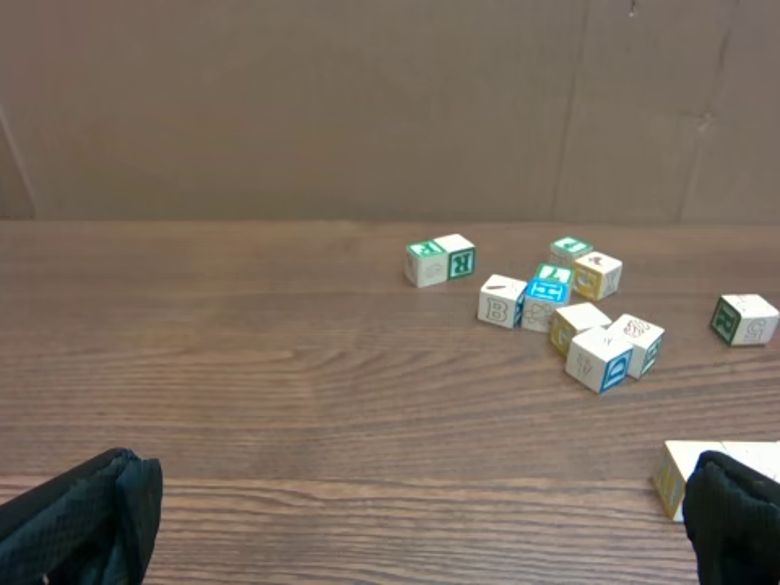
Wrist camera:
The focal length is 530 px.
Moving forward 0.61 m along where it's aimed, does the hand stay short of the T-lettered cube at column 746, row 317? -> No.
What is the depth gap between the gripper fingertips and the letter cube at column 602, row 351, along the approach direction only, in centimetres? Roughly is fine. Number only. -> 22
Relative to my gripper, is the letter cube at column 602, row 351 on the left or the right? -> right
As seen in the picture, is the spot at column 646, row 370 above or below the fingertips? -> Above.
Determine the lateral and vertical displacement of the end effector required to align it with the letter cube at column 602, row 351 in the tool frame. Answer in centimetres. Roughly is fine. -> 13 to the right; 11 down
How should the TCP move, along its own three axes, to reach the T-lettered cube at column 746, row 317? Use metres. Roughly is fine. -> 0.25 to the right; 0.11 down; 0.27 forward
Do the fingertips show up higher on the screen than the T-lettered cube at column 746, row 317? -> No.
